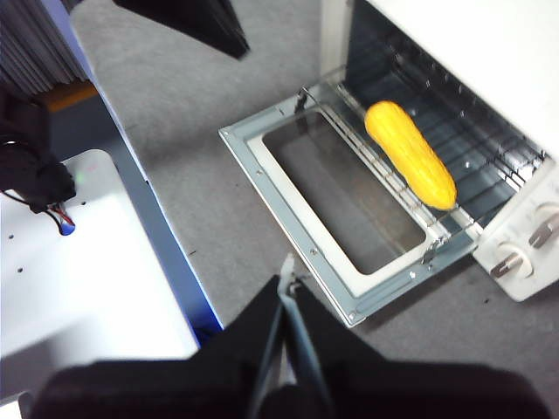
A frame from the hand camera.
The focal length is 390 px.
quick q: the spot at (56, 169) farther from cam than the spot at (301, 346)? (Y/N)
Answer:
Y.
How far is the spot at (181, 51) from where the picture was taken? Use mm.
Answer:
~637 millimetres.
Camera-to-spot at (437, 294) range? Use mm.
Answer:
~433 millimetres.
Who is nearer to the camera, the spot at (540, 321) or the spot at (169, 111)?
Answer:
The spot at (540, 321).
How far back from the lens is the spot at (10, 388)? Use mm.
Answer:
~402 millimetres.
What's the length of the vector from the spot at (10, 388) to the spot at (301, 346)? Use mm.
Answer:
~448 millimetres.
